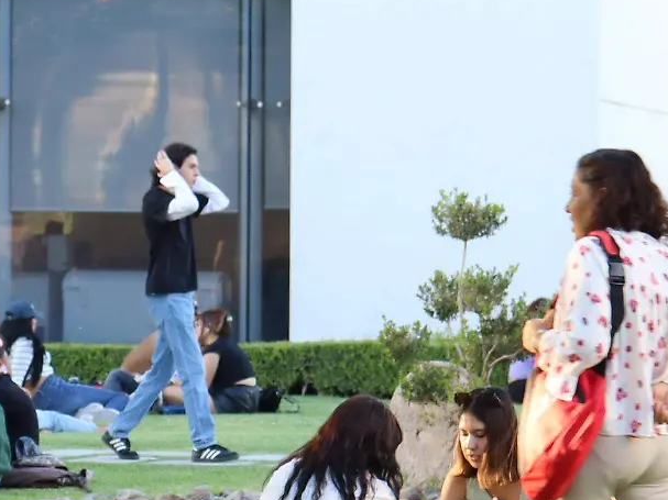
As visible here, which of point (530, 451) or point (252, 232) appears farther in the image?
point (252, 232)

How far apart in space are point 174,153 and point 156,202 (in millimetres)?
368

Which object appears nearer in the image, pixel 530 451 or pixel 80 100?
pixel 530 451

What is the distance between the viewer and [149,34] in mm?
24057

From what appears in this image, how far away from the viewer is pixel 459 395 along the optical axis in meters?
12.7

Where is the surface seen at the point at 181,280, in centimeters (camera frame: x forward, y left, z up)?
(1521, 99, -20)

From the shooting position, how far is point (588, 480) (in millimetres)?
6851

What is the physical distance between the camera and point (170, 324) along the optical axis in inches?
600

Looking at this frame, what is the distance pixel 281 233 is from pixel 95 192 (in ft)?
6.45

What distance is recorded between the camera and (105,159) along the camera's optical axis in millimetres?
24072

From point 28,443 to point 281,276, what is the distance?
9.44m

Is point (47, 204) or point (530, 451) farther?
point (47, 204)

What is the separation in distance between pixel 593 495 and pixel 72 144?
57.9 ft

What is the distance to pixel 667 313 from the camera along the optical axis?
6.85 metres

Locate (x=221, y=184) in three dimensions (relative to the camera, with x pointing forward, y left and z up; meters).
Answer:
(24.15, 1.16, 0.68)

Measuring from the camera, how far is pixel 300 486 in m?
8.52

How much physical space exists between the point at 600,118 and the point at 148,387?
889 cm

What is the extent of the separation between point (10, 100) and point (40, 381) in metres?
5.46

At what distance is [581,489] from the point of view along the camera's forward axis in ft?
22.5

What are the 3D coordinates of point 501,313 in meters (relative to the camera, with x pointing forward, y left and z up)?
(13.50, -0.95, -0.37)

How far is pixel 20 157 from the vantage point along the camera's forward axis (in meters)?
24.1
